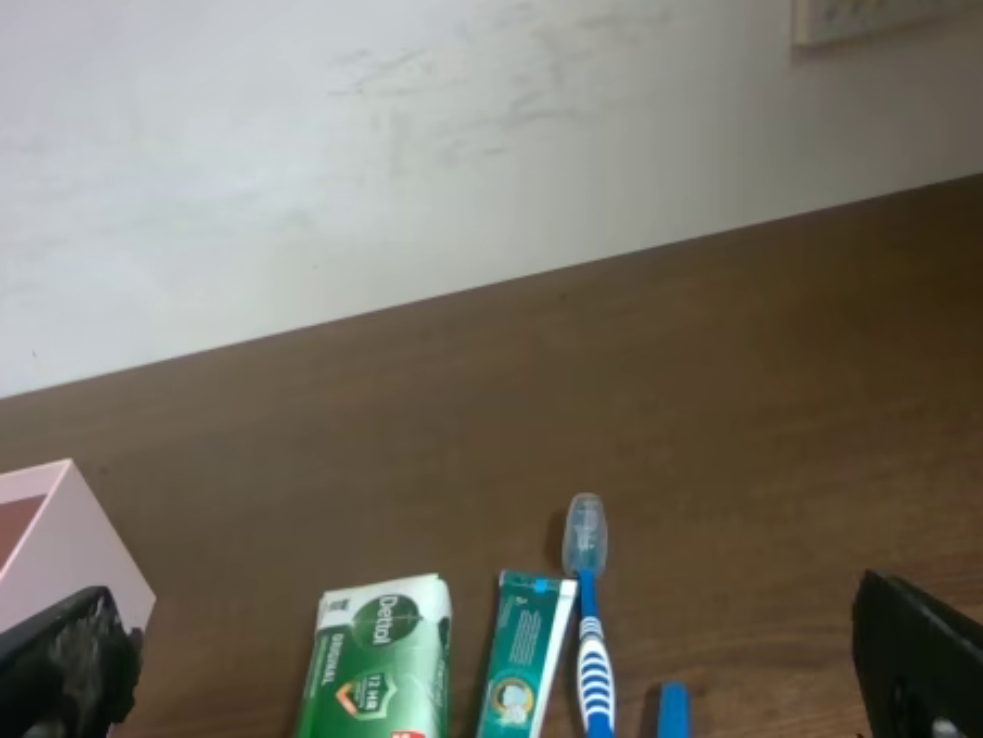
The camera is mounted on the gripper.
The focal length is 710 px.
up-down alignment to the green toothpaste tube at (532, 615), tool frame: 5.6 inches down
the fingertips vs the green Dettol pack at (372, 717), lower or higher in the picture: higher
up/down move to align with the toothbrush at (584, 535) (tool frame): 5.0 inches down
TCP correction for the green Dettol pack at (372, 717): 1.2 inches to the left; 5.5 inches down
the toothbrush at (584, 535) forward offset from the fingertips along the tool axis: 7.1 inches
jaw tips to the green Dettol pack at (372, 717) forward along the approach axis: 3.9 inches
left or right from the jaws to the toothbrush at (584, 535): right
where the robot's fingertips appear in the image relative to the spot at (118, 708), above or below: above
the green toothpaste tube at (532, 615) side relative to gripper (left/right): right
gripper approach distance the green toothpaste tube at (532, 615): 5.9 inches
